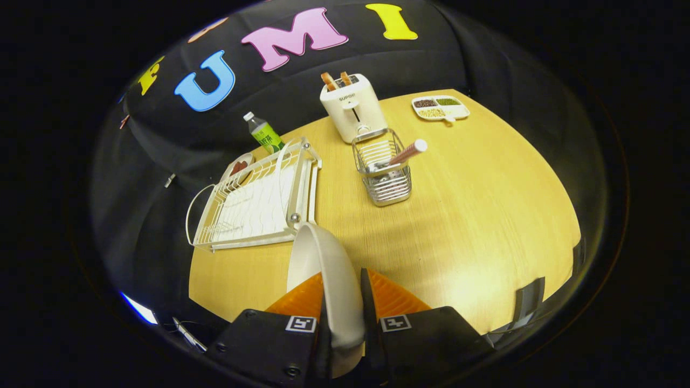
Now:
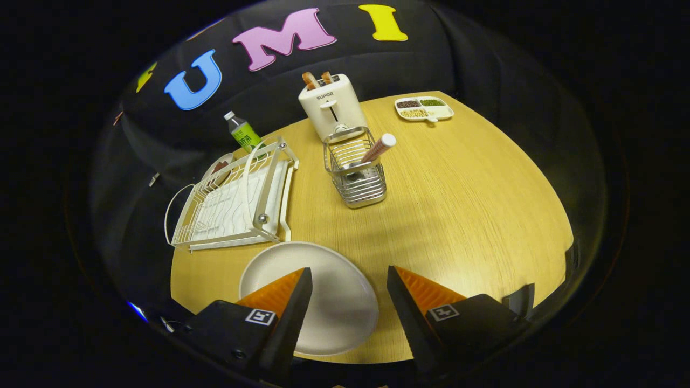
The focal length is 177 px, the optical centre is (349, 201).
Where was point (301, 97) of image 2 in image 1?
[322, 98]
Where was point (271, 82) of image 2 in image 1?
[286, 82]
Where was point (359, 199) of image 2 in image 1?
[386, 197]
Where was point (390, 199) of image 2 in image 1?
[415, 197]
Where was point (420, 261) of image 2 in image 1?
[443, 255]
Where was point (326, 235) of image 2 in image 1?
[354, 232]
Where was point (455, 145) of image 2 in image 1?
[473, 144]
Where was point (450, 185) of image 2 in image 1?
[469, 183]
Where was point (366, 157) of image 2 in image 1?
[396, 159]
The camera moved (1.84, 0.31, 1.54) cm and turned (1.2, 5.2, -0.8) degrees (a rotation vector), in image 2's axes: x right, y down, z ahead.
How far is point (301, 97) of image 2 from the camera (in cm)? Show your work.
In image 1: (322, 98)
Lens distortion: too large to triangulate
Estimated depth ≈ 30.2 cm
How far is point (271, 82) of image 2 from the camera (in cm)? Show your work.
In image 1: (286, 82)
Lens distortion: too large to triangulate
Estimated depth ≈ 46.7 cm
